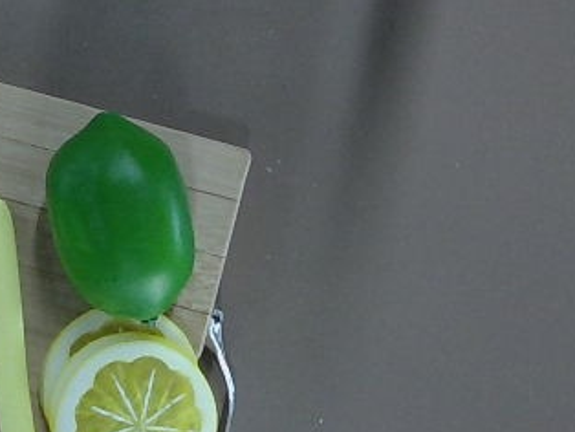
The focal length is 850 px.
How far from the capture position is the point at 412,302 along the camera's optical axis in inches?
13.99

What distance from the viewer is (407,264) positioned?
1.165ft

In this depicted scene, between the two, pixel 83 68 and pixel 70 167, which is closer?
pixel 70 167

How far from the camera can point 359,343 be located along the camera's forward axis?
351mm

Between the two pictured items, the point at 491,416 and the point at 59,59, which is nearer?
the point at 59,59

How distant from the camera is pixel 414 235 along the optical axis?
1.166ft

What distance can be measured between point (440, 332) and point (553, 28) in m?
0.135

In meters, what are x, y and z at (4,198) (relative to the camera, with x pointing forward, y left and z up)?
(0.309, 0.106, 0.006)

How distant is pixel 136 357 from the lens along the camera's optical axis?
304mm

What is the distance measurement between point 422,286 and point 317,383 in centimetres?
5.8

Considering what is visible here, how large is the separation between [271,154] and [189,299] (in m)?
0.068

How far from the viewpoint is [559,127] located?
0.367 metres

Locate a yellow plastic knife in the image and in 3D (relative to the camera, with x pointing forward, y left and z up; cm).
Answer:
[17,414], at (30.2, 9.7, -7.2)

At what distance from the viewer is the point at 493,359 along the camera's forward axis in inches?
14.22

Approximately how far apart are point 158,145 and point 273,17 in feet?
0.293

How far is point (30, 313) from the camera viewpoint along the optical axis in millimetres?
310

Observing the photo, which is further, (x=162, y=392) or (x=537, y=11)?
(x=537, y=11)

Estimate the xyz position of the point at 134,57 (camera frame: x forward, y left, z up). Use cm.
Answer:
(33.4, 6.1, 6.4)
